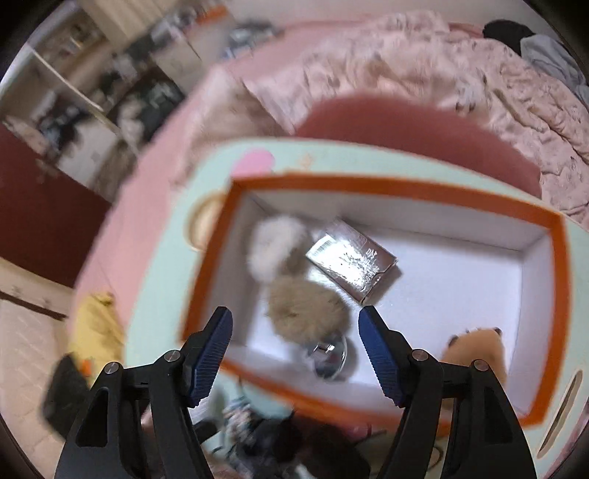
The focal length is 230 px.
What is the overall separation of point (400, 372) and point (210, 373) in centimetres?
7.2

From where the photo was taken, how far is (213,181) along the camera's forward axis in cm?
27.7

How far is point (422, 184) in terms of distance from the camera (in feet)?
0.371

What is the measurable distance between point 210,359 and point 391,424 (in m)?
0.088

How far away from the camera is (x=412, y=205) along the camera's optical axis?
0.132 metres

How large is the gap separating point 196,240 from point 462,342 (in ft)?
0.911

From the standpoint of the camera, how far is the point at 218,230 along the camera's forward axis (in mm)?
161

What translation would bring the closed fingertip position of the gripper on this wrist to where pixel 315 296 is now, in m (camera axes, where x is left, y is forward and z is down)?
(-0.014, 0.023, -0.005)

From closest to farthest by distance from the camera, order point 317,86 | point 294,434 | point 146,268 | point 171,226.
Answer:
point 294,434 < point 171,226 < point 317,86 < point 146,268

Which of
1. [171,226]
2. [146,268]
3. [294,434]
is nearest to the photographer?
[294,434]

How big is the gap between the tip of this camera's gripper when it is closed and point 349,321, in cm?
5.5

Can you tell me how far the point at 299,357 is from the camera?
169 millimetres

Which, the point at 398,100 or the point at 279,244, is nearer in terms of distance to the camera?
the point at 279,244

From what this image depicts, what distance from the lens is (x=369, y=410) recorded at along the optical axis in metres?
0.088

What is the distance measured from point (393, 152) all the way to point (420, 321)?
160 mm

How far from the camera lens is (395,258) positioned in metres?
0.147

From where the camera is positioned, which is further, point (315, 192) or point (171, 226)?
point (171, 226)

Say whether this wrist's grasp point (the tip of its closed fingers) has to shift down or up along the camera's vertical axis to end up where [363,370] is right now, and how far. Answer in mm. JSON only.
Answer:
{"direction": "down", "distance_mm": 52}

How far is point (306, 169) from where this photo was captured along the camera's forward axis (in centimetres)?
22.6

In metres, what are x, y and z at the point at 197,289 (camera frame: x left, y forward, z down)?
(0.068, 0.148, 0.027)

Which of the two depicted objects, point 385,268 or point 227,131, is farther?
point 227,131

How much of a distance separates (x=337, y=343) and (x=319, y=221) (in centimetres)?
9.6

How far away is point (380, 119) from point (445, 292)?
0.196 meters

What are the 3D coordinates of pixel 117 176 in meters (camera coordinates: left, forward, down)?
(1.464, 1.391, -0.616)

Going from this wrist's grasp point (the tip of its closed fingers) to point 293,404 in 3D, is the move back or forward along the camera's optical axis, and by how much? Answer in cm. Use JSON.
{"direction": "back", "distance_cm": 3.3}

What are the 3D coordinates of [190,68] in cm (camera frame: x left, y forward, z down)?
(61.3, 91.5, -108.0)

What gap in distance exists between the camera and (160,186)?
616mm
